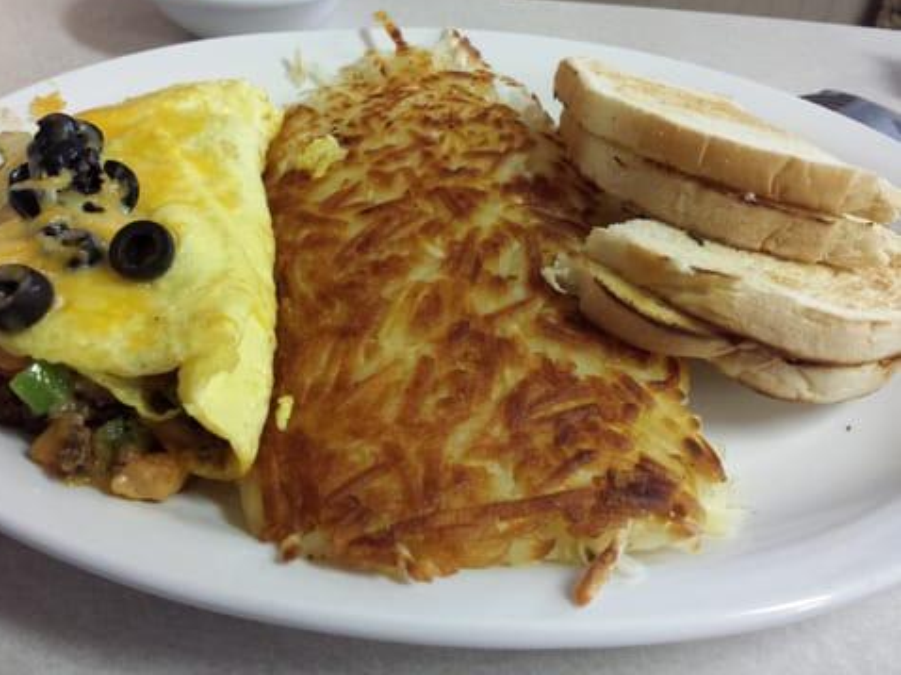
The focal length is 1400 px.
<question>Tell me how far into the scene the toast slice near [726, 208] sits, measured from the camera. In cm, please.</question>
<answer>It's roughly 42.8 cm from the lens.</answer>
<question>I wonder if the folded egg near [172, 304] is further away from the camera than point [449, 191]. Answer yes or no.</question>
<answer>No.</answer>
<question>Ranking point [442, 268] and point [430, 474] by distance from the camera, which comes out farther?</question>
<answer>Point [442, 268] is farther.</answer>
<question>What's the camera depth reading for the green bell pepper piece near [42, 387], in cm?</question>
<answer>It's about 37.0 cm away.</answer>
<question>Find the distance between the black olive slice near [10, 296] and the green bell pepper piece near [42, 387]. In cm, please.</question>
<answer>Looks like 2.7 cm.</answer>
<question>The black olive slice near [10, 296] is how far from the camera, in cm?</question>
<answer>I'd say 36.0 cm.</answer>
